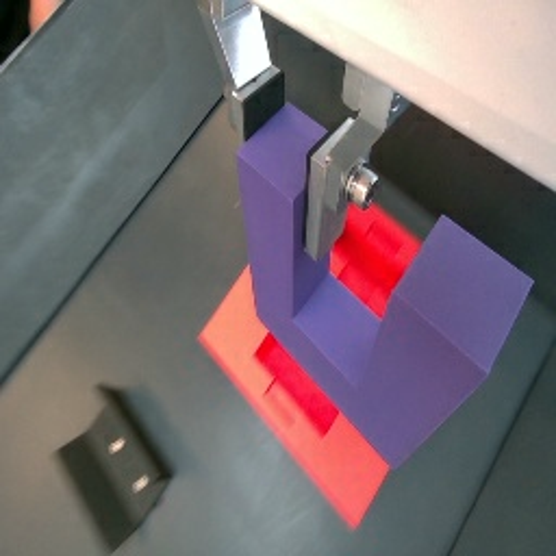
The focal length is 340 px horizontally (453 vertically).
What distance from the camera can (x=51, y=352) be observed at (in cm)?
49.4

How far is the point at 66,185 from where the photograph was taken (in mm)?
491

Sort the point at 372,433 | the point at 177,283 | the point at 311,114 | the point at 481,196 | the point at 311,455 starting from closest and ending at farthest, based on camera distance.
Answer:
the point at 372,433, the point at 311,455, the point at 481,196, the point at 177,283, the point at 311,114

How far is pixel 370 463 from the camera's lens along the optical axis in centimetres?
34.4

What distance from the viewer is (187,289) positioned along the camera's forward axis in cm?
48.7

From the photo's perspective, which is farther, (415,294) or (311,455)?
(311,455)

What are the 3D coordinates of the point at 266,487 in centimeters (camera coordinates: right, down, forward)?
(-0.7, 18.8, 40.3)

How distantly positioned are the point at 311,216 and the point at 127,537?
1.334ft

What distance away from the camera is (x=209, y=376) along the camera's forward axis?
449 mm

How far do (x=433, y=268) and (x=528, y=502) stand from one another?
34.5 cm

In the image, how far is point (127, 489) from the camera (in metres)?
0.421

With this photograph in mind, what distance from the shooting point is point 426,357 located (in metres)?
0.108

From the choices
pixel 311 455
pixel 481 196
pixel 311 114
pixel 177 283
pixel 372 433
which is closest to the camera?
pixel 372 433

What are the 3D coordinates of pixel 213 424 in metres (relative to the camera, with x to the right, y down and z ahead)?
(-0.074, 0.141, 0.432)

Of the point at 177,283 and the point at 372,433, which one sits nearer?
the point at 372,433

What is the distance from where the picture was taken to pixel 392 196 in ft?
1.557

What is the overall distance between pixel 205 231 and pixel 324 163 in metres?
0.415

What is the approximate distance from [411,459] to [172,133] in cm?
48.5

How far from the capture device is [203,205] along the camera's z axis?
1.706 feet

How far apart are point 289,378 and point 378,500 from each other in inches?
5.64

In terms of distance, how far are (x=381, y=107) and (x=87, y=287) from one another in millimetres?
519

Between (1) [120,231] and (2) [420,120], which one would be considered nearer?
(2) [420,120]

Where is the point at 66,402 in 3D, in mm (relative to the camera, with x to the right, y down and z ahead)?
(-288, 132, 470)
